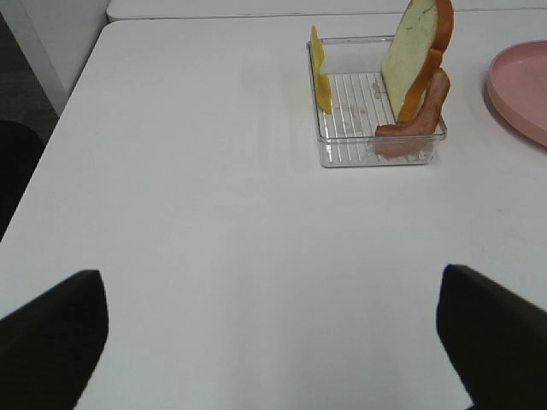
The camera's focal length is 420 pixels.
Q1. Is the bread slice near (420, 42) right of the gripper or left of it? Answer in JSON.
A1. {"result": "right"}

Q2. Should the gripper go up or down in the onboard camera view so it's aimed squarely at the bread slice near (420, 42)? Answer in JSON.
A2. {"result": "up"}

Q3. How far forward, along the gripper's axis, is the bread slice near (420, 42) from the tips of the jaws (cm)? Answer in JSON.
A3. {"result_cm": 38.6}

